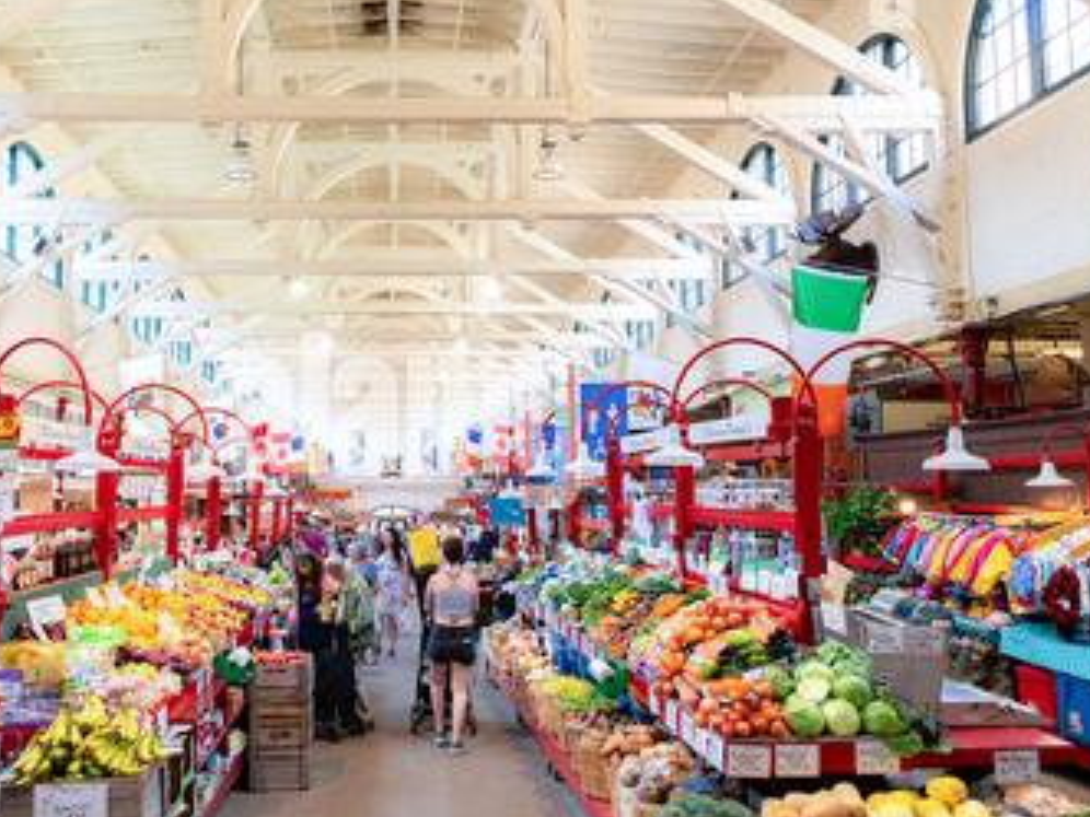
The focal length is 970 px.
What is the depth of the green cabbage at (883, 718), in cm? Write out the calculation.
Edges: (862, 723), (906, 723)
Physical size ≈ 17.3 cm
Size in the image = 906 - 862 = 44 px
Depth = focal length * physical size / size in the image = 970 * 17.3 / 44 = 381.4 cm
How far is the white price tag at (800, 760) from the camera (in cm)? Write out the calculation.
Edges: (773, 760), (821, 760)
Physical size ≈ 18.2 cm
Size in the image = 821 - 773 = 48 px
Depth = focal length * physical size / size in the image = 970 * 18.2 / 48 = 367.8 cm
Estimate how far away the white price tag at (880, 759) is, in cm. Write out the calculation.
Edges: (854, 757), (900, 757)
Physical size ≈ 17.8 cm
Size in the image = 900 - 854 = 46 px
Depth = focal length * physical size / size in the image = 970 * 17.8 / 46 = 375.3 cm
